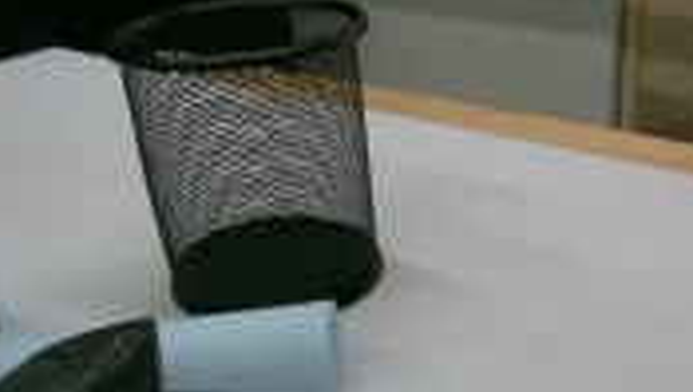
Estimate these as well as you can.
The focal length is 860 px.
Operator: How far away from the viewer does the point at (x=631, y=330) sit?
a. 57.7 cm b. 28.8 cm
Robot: b.
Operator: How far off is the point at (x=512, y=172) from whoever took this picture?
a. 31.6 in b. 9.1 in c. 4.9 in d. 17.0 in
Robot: d.
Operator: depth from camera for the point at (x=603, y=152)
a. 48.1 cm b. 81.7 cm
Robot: a.
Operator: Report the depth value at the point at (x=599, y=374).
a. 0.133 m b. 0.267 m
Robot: b.
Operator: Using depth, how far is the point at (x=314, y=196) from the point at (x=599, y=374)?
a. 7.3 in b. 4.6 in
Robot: b.
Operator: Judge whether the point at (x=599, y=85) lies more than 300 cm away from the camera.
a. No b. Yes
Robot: a.
